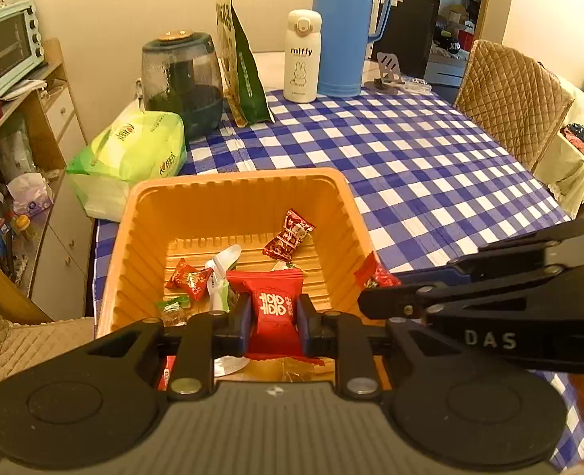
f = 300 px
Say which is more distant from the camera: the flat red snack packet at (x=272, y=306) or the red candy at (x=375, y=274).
red candy
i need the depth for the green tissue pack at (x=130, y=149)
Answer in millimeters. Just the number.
285
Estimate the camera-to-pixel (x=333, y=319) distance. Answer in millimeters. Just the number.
104
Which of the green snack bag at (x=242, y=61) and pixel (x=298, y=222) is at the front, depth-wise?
pixel (x=298, y=222)
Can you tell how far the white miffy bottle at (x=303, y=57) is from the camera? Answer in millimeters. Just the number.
475
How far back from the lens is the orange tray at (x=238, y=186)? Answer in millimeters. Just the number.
286
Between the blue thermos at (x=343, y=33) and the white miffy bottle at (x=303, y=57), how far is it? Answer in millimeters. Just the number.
117
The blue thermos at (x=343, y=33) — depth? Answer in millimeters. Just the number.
493
